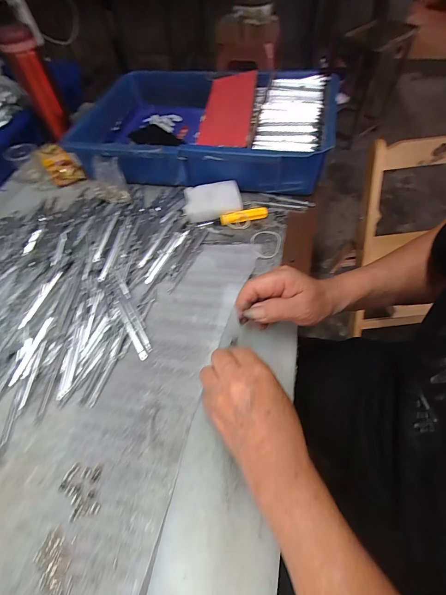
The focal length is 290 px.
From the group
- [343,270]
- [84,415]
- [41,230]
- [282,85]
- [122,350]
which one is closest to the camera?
[84,415]

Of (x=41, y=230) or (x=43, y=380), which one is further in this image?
(x=41, y=230)

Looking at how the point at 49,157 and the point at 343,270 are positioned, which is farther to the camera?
the point at 343,270

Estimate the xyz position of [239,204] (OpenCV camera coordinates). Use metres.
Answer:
(0.025, -0.140, 0.442)

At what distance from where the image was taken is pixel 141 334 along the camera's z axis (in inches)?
13.49

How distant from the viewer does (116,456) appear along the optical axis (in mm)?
278

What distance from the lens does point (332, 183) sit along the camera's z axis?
132.5 centimetres

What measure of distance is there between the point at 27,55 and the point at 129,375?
1.694 feet

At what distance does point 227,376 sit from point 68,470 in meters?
0.178

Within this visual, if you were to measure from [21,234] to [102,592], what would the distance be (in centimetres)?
42.4

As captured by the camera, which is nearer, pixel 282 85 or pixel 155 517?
pixel 155 517

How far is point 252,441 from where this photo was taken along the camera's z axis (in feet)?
0.731

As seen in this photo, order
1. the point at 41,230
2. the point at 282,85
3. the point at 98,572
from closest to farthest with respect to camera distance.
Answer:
the point at 98,572 → the point at 41,230 → the point at 282,85

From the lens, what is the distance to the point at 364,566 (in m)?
0.180

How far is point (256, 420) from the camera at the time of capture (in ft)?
0.738

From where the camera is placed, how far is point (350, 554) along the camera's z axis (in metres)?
0.182

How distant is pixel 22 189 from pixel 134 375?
1.402 feet

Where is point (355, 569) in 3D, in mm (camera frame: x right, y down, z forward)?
(80, 164, 178)

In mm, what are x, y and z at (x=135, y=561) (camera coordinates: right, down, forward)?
(-70, 209, 234)

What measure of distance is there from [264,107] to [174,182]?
0.182 meters

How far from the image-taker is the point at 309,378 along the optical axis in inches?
16.28

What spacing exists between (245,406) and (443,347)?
0.151m

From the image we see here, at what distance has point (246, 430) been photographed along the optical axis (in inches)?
8.92
